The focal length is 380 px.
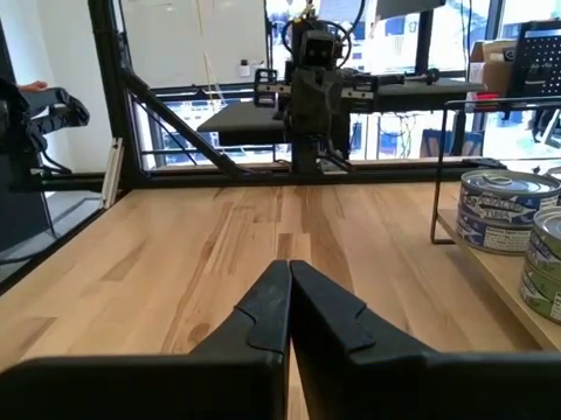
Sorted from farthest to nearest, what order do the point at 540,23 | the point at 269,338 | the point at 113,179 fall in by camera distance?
1. the point at 540,23
2. the point at 113,179
3. the point at 269,338

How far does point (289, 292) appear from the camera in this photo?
84 millimetres

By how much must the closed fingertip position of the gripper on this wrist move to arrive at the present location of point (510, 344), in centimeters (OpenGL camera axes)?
(19.1, -9.6, -22.2)

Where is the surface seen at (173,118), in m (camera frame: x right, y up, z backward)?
(-0.207, 0.177, -0.721)

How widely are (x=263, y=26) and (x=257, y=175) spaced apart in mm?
2769

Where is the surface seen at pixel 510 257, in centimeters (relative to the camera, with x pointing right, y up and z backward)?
(22.1, -4.6, -37.9)

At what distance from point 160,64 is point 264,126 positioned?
8.571 ft

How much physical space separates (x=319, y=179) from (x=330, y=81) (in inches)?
9.71

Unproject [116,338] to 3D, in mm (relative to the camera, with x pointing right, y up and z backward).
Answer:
(-155, -121, -346)

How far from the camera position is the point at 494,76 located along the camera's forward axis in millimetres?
2121

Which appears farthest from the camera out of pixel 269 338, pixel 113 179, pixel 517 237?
pixel 113 179

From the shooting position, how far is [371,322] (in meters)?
0.070

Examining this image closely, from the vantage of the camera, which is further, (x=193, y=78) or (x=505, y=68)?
(x=193, y=78)

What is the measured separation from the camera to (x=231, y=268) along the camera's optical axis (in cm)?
46.3

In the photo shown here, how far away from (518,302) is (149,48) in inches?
138.06

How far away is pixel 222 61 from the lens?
10.588 feet

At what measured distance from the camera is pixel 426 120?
3085 mm

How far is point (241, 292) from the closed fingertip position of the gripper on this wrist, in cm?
31.7

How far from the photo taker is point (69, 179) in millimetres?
791

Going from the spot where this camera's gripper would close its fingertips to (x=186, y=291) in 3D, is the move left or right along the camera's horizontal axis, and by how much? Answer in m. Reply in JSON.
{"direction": "left", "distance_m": 0.110}

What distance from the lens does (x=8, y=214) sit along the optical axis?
89.27 inches

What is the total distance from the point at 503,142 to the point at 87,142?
3.592 m

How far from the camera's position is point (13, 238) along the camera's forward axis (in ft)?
7.597

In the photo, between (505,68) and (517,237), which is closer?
(517,237)

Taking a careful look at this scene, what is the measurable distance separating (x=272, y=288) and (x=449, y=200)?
634mm

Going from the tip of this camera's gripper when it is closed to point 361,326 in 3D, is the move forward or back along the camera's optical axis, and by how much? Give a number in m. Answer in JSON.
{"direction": "back", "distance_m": 0.041}

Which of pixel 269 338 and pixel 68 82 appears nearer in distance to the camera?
pixel 269 338
